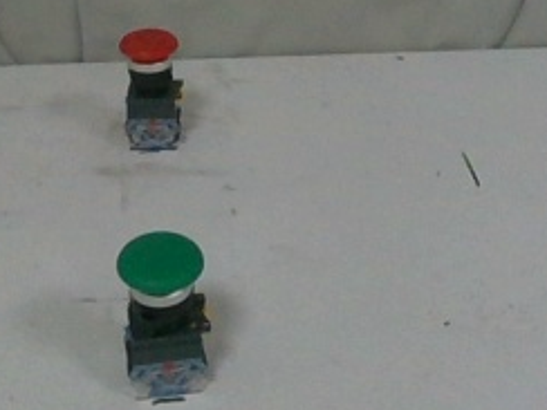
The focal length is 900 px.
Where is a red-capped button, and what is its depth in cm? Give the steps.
Position in the image: (149, 43)
Endpoints: (119, 47), (178, 47)
Apparent size = 178 - 119 = 59 px
Actual size ≈ 3.7 cm
Distance from the camera = focal length * actual size / apparent size = 900 * 3.7 / 59 = 56.4 cm
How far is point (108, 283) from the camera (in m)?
0.492
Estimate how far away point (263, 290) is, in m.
0.484
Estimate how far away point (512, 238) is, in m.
0.515
